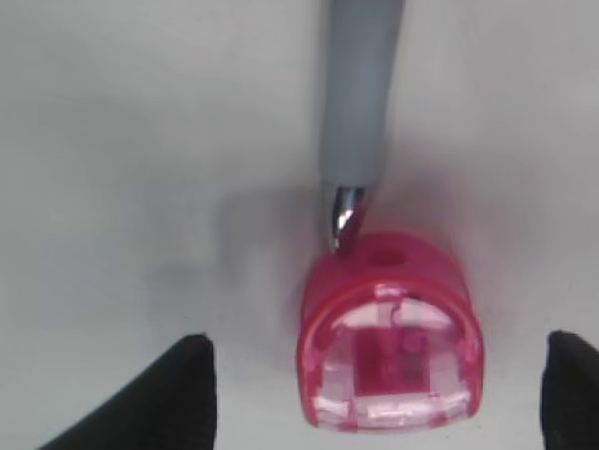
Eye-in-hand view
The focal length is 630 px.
Is the grey pen at (362, 79) at a distance of less than 78 mm from the tips of the gripper fingers? Write 1 for yes and 0 for no.

1

how do i move the hand so it points straight at the sharpener at (390, 343), left/right and up/down
(Unit: mm) A rough figure will do.

right 2 mm / up 9 mm

